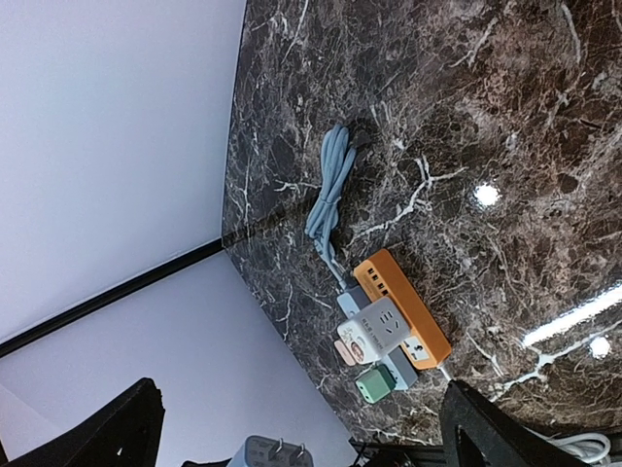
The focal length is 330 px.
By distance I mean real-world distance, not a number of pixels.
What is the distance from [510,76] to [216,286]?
3.085 feet

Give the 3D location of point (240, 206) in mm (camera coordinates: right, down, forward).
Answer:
(-139, -62, 745)

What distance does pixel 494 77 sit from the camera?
0.209 meters

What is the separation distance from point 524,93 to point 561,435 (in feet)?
1.185

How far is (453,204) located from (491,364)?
0.192 m

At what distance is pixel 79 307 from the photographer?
82.4cm

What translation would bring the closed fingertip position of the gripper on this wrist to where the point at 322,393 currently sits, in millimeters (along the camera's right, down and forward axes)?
(54, 377, 735)

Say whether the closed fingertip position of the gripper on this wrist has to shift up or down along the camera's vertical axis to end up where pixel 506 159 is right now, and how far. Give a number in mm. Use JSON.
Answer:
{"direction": "up", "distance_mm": 113}

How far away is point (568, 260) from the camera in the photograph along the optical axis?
0.211 meters

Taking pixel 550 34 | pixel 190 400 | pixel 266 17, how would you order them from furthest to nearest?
pixel 190 400 → pixel 266 17 → pixel 550 34

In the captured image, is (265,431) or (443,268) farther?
(265,431)

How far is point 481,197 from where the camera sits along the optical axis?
0.265 m

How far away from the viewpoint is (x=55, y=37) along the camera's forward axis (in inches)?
11.98

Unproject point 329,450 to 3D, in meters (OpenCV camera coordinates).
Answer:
(0.080, 0.613, 0.807)

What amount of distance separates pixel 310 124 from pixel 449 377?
14.78 inches

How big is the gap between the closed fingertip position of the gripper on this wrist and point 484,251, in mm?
258

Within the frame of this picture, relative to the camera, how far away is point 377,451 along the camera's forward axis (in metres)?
0.659

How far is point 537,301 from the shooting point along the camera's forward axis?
0.247 metres

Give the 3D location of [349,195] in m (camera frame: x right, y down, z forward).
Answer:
(0.060, -0.050, 0.419)

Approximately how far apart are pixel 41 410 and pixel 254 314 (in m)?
0.729

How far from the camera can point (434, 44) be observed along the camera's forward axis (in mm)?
236

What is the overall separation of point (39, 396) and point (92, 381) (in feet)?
0.629

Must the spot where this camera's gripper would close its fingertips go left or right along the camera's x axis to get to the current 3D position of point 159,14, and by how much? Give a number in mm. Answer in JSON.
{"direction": "left", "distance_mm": 204}

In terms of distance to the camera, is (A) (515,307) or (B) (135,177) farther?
(B) (135,177)

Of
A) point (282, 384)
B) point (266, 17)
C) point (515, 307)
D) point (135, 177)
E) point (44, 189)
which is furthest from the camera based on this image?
point (282, 384)

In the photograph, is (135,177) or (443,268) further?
(135,177)

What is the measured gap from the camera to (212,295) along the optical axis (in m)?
0.974
